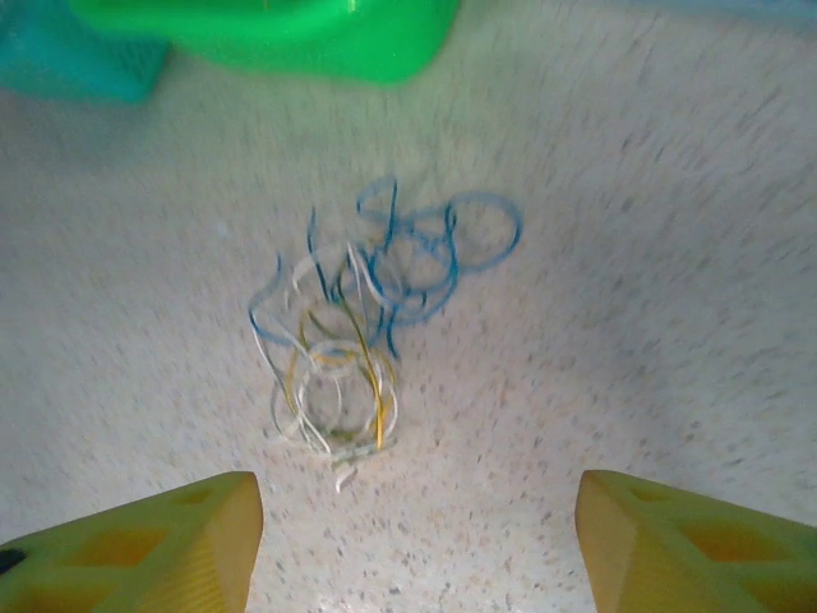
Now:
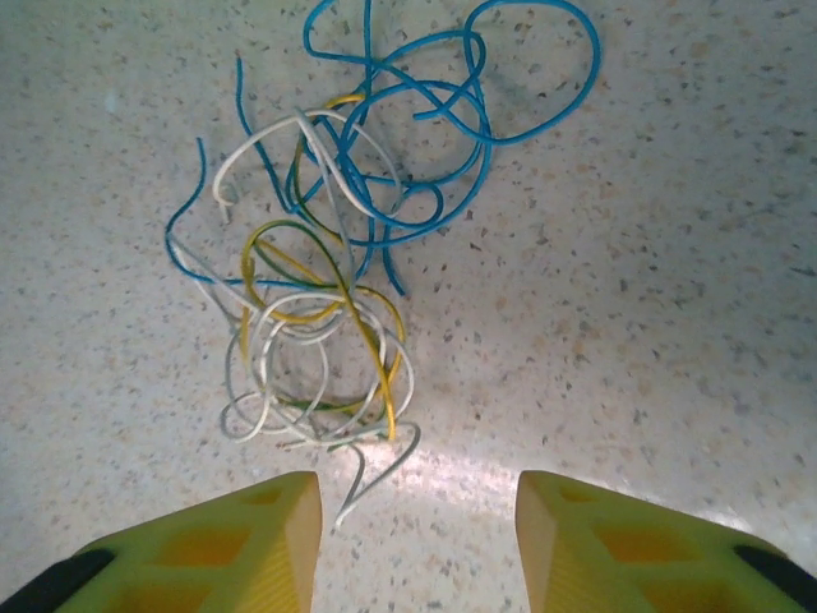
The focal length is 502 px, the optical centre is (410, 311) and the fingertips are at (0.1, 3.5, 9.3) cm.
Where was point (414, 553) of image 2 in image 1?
[384, 549]
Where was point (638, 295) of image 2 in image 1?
[539, 364]
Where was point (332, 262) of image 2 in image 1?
[356, 327]
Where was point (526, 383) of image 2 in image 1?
[470, 420]
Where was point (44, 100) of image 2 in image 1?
[174, 224]
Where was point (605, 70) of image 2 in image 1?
[523, 237]
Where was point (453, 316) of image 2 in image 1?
[427, 375]
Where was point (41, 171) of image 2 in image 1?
[160, 268]
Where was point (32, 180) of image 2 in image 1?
[151, 274]
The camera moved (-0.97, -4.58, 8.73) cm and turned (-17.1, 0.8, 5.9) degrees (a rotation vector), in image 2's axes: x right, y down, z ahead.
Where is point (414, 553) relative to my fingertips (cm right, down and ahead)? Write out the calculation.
Match in image 1: (384, 549)
Lens distortion: small
Without the rotation = (384, 549) rotated by (17.1, -0.8, -5.9) degrees = (395, 386)
Disparity in y = 386 - 553 = -167 px
Pixels from centre = 386 - 311 = 75 px
Depth = (focal length * move down - pixels from centre * move ahead) / disparity = (502 * (-4.58) - 75 * 8.73) / (-167) = (-2299.16 - 654.75) / (-167) = -2953.91 / (-167) = 17.7 cm
Right of the camera = (x - centre x) * depth / focal length = (414 - 410) * 17.7 / 502 = 0.1 cm
Down from the camera = (y - centre y) * depth / focal length = (553 - 311) * 17.7 / 502 = 8.5 cm
From the fingertips = (right, down, depth) - fingertips = (0.1, 8.5, 17.7) - (0.1, 3.5, 9.3) = (0.0, 5.0, 8.4) cm
Is that point where the fingertips would close? no
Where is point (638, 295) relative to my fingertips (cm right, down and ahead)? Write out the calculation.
Match in image 1: (539, 364)
Lens distortion: small
Without the rotation = (539, 364) rotated by (17.1, -0.8, -5.9) degrees = (531, 200)
Disparity in x = 531 - 638 = -107 px
Pixels from centre = 531 - 410 = 121 px
Depth = (focal length * move right - pixels from centre * move ahead) / disparity = (502 * (-0.97) - 121 * 8.73) / (-107) = (-486.94 - 1056.33) / (-107) = -1543.27 / (-107) = 14.4 cm
Right of the camera = (x - centre x) * depth / focal length = (638 - 410) * 14.4 / 502 = 6.5 cm
Down from the camera = (y - centre y) * depth / focal length = (295 - 311) * 14.4 / 502 = -0.5 cm
From the fingertips = (right, down, depth) - fingertips = (6.5, -0.5, 14.4) - (0.1, 3.5, 9.3) = (6.4, -4.0, 5.1) cm
Is that point where the fingertips would close? no
